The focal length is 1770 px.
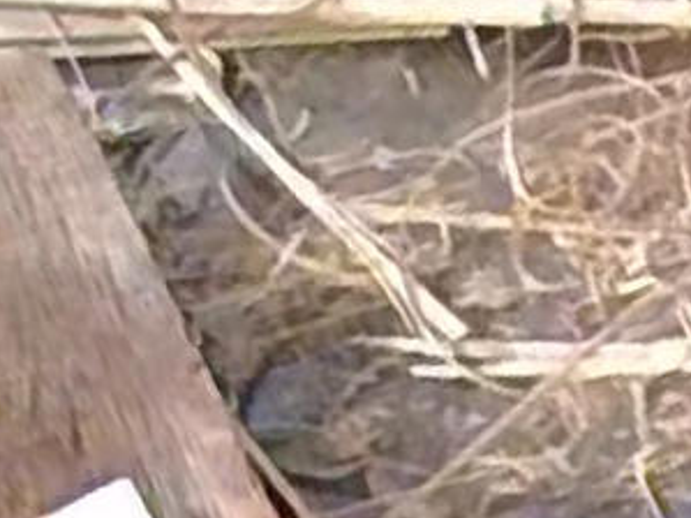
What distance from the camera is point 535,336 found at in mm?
535

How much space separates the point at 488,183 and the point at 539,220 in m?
0.023

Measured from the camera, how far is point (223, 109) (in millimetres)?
624

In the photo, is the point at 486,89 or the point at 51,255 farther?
the point at 486,89

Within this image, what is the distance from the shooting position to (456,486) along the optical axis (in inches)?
19.09

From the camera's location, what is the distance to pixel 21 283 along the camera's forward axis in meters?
0.495

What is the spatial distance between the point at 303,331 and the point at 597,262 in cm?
9.5

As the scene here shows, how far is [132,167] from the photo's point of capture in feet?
2.036

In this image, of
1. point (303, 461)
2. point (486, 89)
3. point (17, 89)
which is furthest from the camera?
point (486, 89)

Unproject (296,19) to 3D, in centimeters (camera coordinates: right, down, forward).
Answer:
(-1.8, -9.0, 66.3)

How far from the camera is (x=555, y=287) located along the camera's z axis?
0.549 m

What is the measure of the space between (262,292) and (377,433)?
0.065 m

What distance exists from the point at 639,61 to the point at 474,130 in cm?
6.4

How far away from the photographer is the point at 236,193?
59.2 centimetres

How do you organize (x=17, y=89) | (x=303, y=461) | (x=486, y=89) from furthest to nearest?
(x=486, y=89), (x=17, y=89), (x=303, y=461)

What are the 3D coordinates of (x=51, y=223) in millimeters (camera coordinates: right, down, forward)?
(-87, -11, 517)

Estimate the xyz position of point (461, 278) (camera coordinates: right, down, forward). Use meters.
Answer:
(0.036, 0.006, 0.555)

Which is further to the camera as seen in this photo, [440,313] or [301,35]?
[301,35]

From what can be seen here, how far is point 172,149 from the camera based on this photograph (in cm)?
62.4

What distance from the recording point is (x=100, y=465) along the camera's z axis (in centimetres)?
44.2

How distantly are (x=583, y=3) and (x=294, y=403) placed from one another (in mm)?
211

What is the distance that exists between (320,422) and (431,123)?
5.99 inches

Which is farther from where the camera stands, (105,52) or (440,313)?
(105,52)
